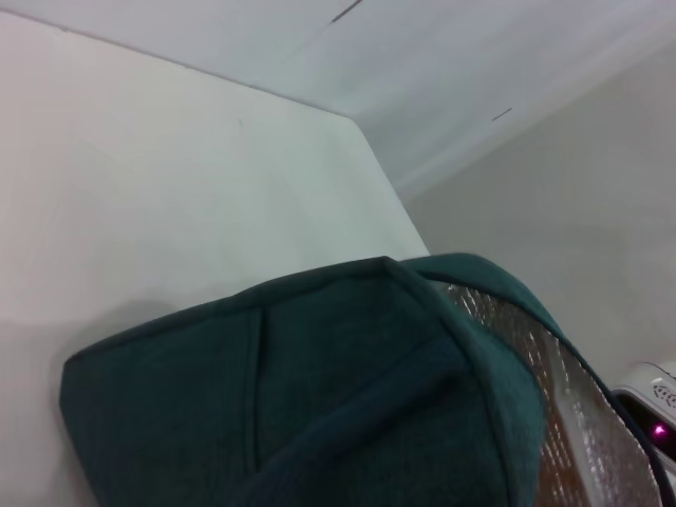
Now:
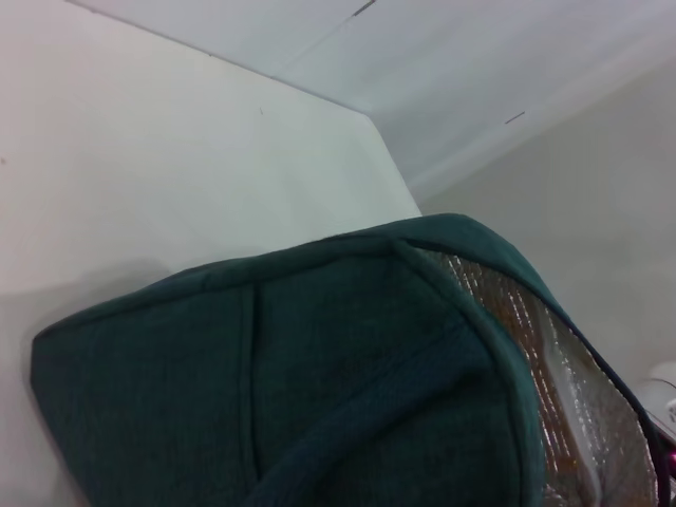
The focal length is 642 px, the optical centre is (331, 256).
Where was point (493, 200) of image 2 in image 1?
[481, 196]
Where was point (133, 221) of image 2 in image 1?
[111, 246]
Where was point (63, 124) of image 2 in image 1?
[35, 149]
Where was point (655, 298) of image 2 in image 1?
[646, 289]
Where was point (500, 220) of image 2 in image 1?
[488, 216]
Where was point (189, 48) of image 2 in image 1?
[165, 61]
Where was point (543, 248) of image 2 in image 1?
[533, 243]
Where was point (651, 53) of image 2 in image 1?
[634, 45]
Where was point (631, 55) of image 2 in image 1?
[614, 48]
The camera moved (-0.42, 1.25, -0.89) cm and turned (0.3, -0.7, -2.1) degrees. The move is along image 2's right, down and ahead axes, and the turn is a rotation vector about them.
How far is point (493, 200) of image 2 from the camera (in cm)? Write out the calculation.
In image 1: (481, 196)
Lens distortion: small
With the camera's turn undone = (481, 196) rotated by (-0.3, 0.7, 2.1) degrees = (491, 205)
Disparity in y = 205 − 200 = 5 px, too small to triangulate
Depth ≈ 144.3 cm
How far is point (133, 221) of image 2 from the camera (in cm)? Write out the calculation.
In image 1: (111, 246)
Lens distortion: small
With the camera's turn undone = (111, 246) rotated by (-0.3, 0.7, 2.1) degrees = (120, 242)
Disparity in y = 242 − 221 = 21 px
Pixels from centre = 242 − 256 = -14 px
Depth = (focal length × move down − pixels from centre × move ahead) / disparity = (642 × 1.25 − (-14) × (-0.89)) / 21 = (802.5 − 12.46) / 21 = 790.04 / 21 = 37.6 cm
